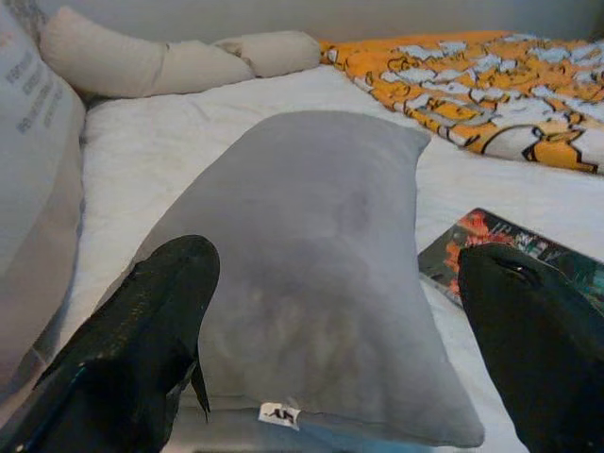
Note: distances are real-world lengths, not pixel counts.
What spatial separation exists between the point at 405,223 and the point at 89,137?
2.243ft

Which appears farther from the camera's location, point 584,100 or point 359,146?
point 584,100

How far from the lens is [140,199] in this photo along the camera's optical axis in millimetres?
556

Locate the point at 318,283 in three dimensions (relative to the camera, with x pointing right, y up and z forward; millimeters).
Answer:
(8, -32, 228)

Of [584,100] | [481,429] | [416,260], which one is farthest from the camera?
[584,100]

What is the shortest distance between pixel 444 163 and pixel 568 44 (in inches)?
38.26

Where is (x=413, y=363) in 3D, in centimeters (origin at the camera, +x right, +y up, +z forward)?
(6.1, -7.4, 21.4)

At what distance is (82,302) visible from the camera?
388 millimetres

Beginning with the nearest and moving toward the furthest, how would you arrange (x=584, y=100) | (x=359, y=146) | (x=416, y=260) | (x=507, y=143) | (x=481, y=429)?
1. (x=481, y=429)
2. (x=416, y=260)
3. (x=359, y=146)
4. (x=507, y=143)
5. (x=584, y=100)

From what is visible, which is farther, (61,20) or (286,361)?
(61,20)

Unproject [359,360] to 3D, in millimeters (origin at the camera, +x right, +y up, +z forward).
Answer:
(30, -72, 213)

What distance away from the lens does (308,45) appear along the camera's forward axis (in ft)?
3.694

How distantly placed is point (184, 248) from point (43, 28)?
39.71 inches

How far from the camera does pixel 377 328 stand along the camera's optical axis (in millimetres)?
219

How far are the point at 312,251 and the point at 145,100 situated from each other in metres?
0.855

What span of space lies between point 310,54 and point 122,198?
0.787 meters

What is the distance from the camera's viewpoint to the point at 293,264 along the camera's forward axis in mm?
235

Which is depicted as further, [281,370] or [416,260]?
[416,260]

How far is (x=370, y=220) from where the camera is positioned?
28.8cm

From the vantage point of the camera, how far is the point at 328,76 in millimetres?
1053

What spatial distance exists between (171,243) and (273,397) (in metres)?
0.155

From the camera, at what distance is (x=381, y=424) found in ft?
0.684

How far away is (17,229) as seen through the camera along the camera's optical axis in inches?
13.65
